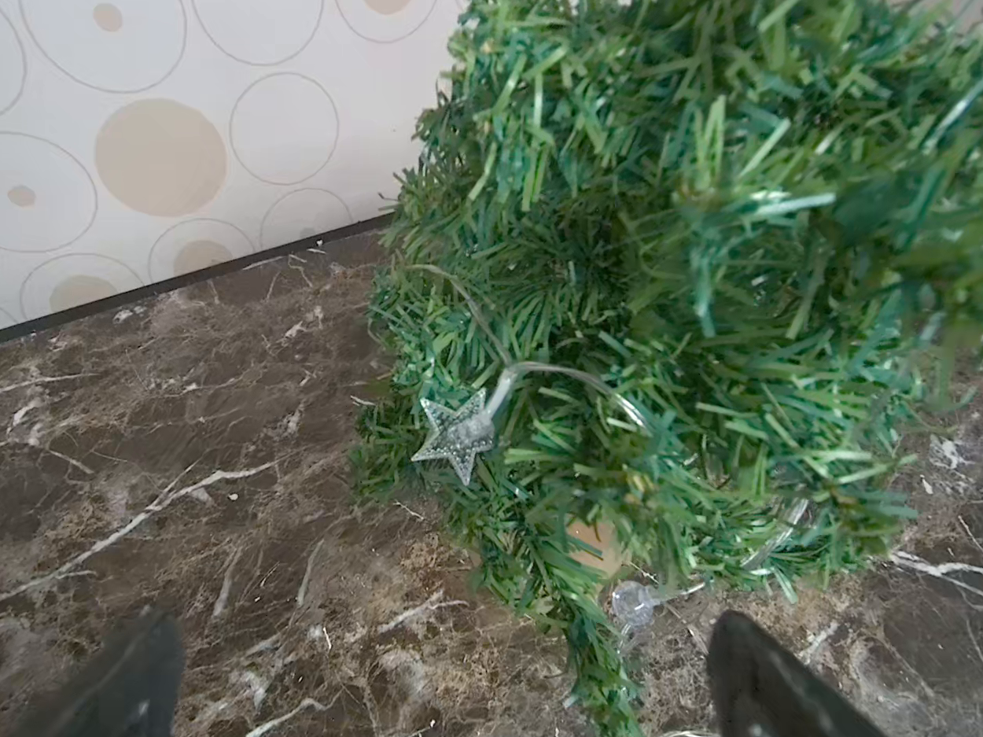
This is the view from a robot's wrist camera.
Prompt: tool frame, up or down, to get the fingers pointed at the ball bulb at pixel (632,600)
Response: Down.

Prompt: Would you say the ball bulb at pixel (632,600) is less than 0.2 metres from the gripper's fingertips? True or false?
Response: False.

